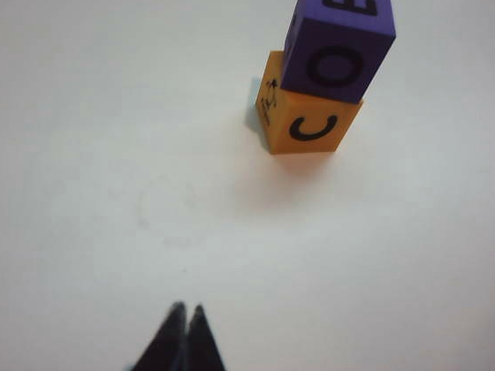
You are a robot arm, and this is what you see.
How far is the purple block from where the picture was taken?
214 millimetres

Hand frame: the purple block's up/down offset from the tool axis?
Up by 35 millimetres

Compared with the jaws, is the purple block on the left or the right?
Right

